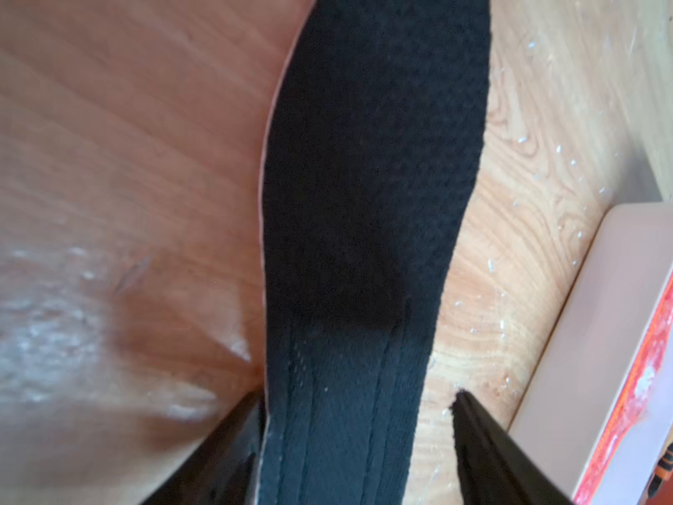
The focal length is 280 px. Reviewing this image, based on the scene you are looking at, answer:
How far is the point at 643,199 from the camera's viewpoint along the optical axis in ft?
0.669

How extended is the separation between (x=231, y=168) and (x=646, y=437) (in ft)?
1.282

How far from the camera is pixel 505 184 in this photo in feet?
0.424

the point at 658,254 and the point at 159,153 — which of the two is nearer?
the point at 159,153

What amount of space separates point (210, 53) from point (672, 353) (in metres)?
0.404

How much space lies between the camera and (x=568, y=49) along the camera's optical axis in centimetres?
12.7

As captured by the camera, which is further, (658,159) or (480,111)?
(658,159)

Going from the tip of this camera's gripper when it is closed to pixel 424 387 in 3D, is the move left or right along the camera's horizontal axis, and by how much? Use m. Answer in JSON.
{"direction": "right", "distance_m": 0.037}

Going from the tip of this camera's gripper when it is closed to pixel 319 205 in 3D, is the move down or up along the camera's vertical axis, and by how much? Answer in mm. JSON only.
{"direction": "up", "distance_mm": 62}

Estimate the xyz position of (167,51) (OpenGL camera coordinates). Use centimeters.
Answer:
(-3.9, 4.3, -6.6)

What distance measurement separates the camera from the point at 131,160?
69 mm

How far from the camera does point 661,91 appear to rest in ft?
0.579

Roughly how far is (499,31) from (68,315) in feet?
0.538

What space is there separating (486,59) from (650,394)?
0.332 meters

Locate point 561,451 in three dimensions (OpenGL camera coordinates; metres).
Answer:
(0.127, -0.105, -0.154)

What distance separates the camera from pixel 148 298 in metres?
0.077

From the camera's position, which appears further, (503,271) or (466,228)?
(503,271)

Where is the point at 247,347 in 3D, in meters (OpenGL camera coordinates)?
(-0.028, -0.028, -0.093)

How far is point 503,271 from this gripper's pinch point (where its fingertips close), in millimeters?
102

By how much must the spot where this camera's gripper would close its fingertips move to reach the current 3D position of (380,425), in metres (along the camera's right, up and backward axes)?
(0.012, -0.018, -0.019)

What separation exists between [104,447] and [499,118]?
173mm

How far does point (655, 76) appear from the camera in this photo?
16.9cm

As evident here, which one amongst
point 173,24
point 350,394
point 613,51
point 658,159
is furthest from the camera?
point 658,159

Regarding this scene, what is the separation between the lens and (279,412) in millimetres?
95

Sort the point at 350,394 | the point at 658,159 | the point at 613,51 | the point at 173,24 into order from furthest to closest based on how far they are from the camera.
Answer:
the point at 658,159
the point at 613,51
the point at 350,394
the point at 173,24

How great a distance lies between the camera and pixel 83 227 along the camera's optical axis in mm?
68

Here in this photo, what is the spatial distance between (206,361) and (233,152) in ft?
0.189
